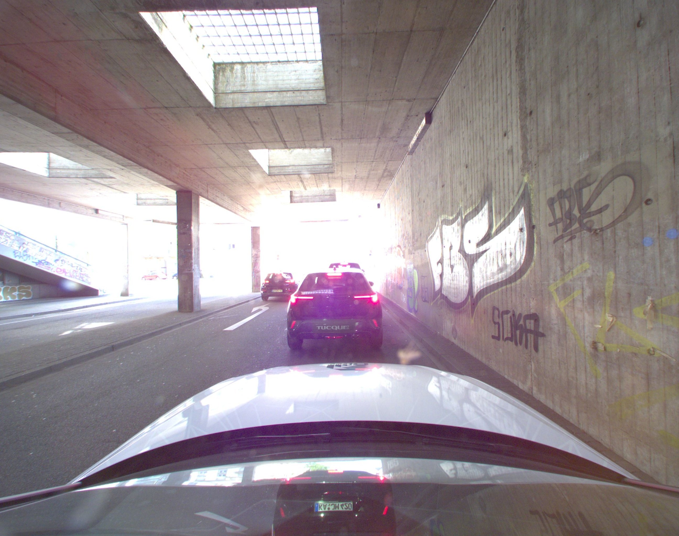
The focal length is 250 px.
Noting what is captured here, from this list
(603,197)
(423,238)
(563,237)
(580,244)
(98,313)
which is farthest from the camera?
(98,313)

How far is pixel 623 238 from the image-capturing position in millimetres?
1858

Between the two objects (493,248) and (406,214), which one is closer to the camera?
(493,248)

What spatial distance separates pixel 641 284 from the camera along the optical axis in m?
1.76

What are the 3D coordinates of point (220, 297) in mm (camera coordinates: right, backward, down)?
(-6708, -13774, 1681)

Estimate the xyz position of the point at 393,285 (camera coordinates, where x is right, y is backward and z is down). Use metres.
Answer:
(2.02, -10.41, 0.77)

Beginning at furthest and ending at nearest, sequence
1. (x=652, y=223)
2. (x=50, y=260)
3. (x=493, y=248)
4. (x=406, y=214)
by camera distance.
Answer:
1. (x=50, y=260)
2. (x=406, y=214)
3. (x=493, y=248)
4. (x=652, y=223)

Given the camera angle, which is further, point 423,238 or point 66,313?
point 66,313

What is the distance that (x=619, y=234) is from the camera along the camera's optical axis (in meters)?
1.87

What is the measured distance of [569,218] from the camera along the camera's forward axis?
7.50 ft

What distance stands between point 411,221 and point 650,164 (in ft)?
19.2

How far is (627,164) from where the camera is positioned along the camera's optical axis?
1.82m

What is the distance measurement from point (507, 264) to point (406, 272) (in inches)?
200

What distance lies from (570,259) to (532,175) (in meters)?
0.99

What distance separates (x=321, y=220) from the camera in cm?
1775

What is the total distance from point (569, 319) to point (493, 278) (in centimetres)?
121

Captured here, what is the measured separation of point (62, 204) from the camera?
12.0 metres

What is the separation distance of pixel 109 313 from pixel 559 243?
42.6 ft

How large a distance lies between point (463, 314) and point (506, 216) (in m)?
1.86

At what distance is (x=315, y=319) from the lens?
4273 millimetres

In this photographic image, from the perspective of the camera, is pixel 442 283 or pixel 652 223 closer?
pixel 652 223

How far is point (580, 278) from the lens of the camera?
2196 mm

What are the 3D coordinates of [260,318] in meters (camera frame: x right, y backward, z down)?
(-2.59, -7.86, 1.58)
